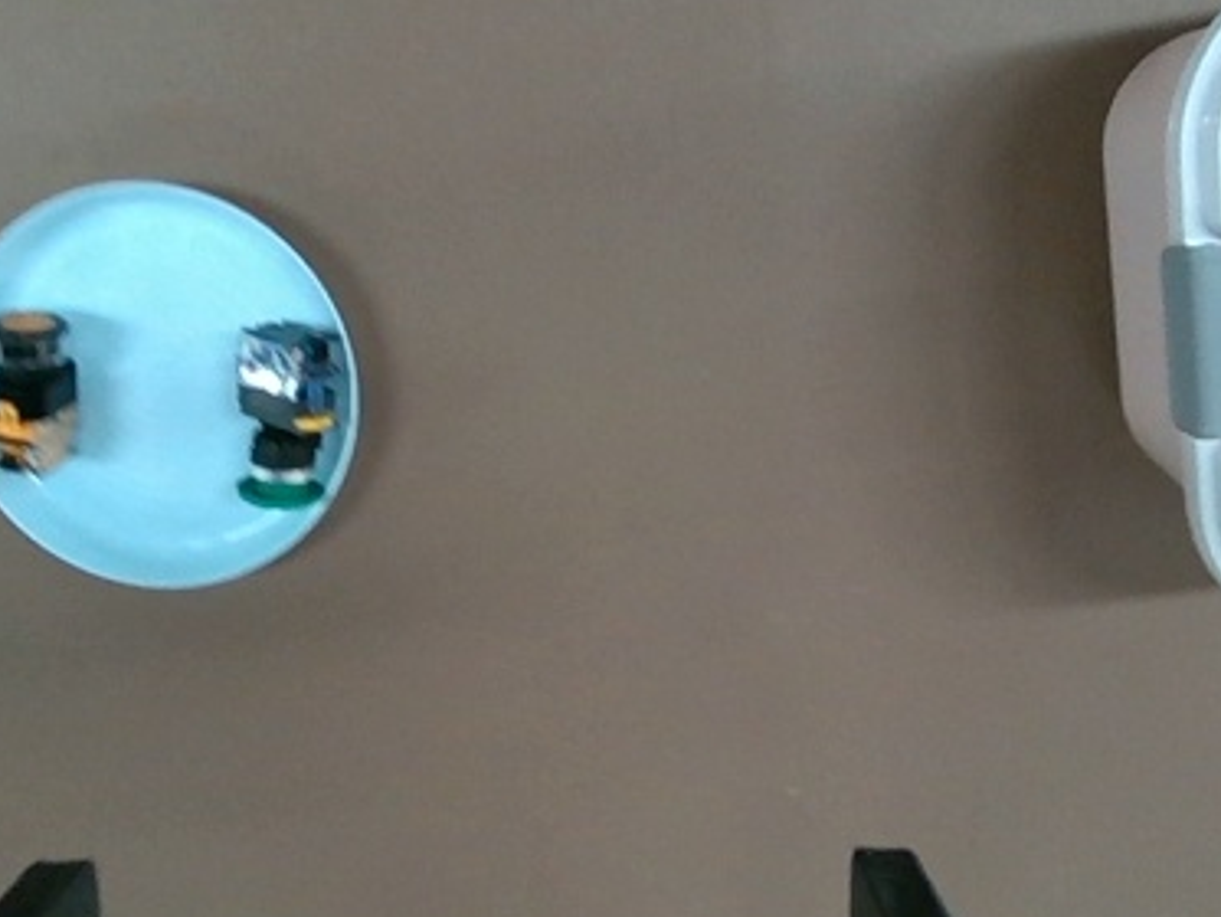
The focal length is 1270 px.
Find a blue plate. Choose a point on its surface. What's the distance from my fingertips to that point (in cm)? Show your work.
Where the fingertips would meet: at (484, 877), depth ≈ 16.4 cm
Blue plate: at (155, 270), depth ≈ 57.2 cm
Forward = object depth - fingertip depth = 57.2 - 16.4 = 40.8 cm
Right of the fingertips ≈ -17.4 cm
Down from the fingertips ≈ -12.0 cm
Total distance = √(forward² + right² + down²) = √(40.8² + (-17.4)² + (-12.0)²) = 45.9 cm
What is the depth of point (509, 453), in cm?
58.9
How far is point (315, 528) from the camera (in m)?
0.60
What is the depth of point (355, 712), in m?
0.62
